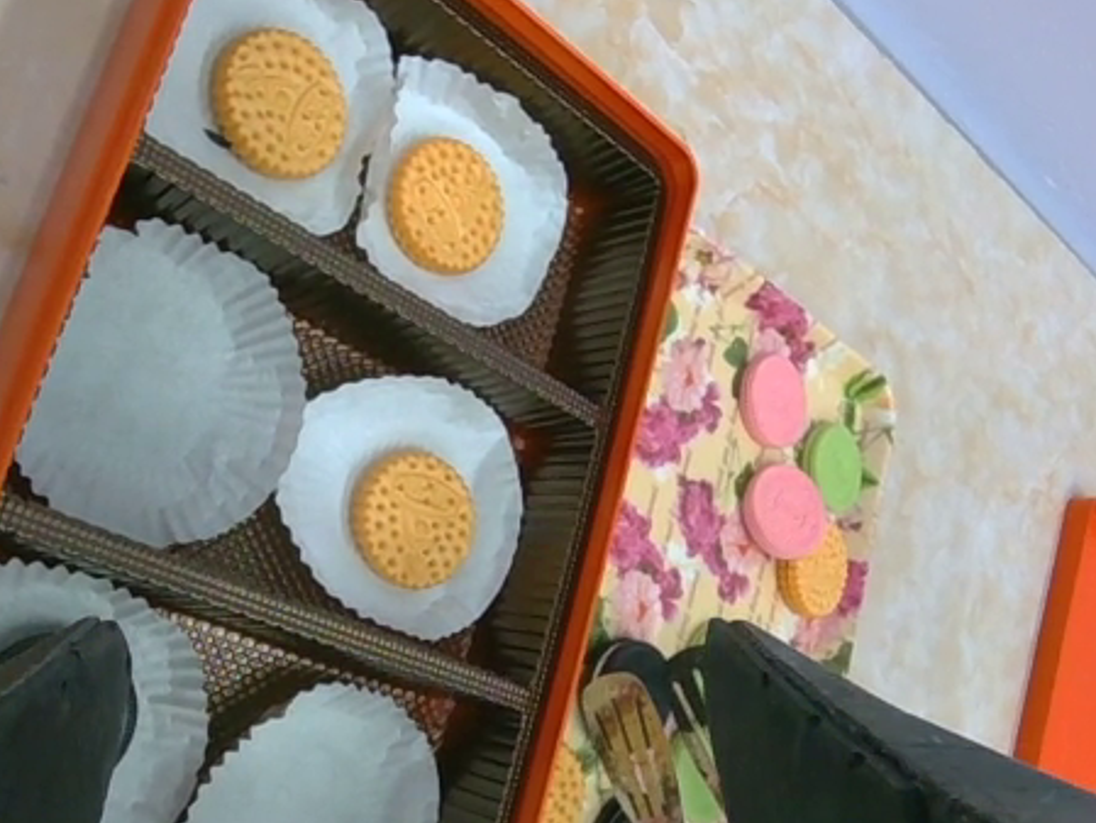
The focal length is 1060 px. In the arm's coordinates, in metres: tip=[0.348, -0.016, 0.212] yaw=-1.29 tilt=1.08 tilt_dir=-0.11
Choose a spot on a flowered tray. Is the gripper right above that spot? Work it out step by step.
Flowered tray: pixel (692, 572)
Where the gripper would land: (21, 617)
Error right in the image ≈ 0.289 m
Error up in the image ≈ 0.019 m
Image right, in the arm's axes = (cos(yaw), sin(yaw)) = (cos(-1.29), sin(-1.29)) = (0.277, -0.961)
Image up, in the arm's axes = (-sin(yaw), cos(yaw)) = (0.961, 0.277)
Move = error right * image right + error up * image up = 0.289 * (0.277, -0.961) + 0.019 * (0.961, 0.277) = (0.098, -0.272) m
Target = tip + move = (0.348, -0.016) + (0.098, -0.272) = (0.446, -0.288) m
Distance to move = sqrt(0.098^2 + (-0.272)^2) = 0.289 m
Lined up (within 0.02 m)? 0.289 >= 0.02, so no
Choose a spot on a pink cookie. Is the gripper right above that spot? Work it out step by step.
Pink cookie: pixel (784, 504)
Where the gripper would land: (21, 617)
Error right in the image ≈ 0.338 m
Error up in the image ≈ 0.051 m
Image right, in the arm's axes = (cos(yaw), sin(yaw)) = (cos(-1.29), sin(-1.29)) = (0.277, -0.961)
Image up, in the arm's axes = (-sin(yaw), cos(yaw)) = (0.961, 0.277)
Move = error right * image right + error up * image up = 0.338 * (0.277, -0.961) + 0.051 * (0.961, 0.277) = (0.143, -0.311) m
Target = tip + move = (0.348, -0.016) + (0.143, -0.311) = (0.491, -0.327) m
Distance to move = sqrt(0.143^2 + (-0.311)^2) = 0.342 m
Lined up (within 0.02 m)? 0.342 >= 0.02, so no
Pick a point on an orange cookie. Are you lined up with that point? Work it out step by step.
Orange cookie: pixel (447, 211)
Where the gripper would land: (21, 617)
Error right in the image ≈ 0.140 m
Error up in the image ≈ 0.146 m
Image right, in the arm's axes = (cos(yaw), sin(yaw)) = (cos(-1.29), sin(-1.29)) = (0.277, -0.961)
Image up, in the arm's axes = (-sin(yaw), cos(yaw)) = (0.961, 0.277)
Move = error right * image right + error up * image up = 0.140 * (0.277, -0.961) + 0.146 * (0.961, 0.277) = (0.179, -0.094) m
Target = tip + move = (0.348, -0.016) + (0.179, -0.094) = (0.527, -0.110) m
Distance to move = sqrt(0.179^2 + (-0.094)^2) = 0.202 m
Lined up (within 0.02 m)? 0.202 >= 0.02, so no
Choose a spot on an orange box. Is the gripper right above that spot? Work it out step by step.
Orange box: pixel (455, 18)
Where the gripper would land: (21, 617)
Error right in the image ≈ 0.119 m
Error up in the image ≈ 0.199 m
Image right, in the arm's axes = (cos(yaw), sin(yaw)) = (cos(-1.29), sin(-1.29)) = (0.277, -0.961)
Image up, in the arm's axes = (-sin(yaw), cos(yaw)) = (0.961, 0.277)
Move = error right * image right + error up * image up = 0.119 * (0.277, -0.961) + 0.199 * (0.961, 0.277) = (0.224, -0.059) m
Target = tip + move = (0.348, -0.016) + (0.224, -0.059) = (0.572, -0.075) m
Distance to move = sqrt(0.224^2 + (-0.059)^2) = 0.232 m
Lined up (within 0.02 m)? 0.232 >= 0.02, so no
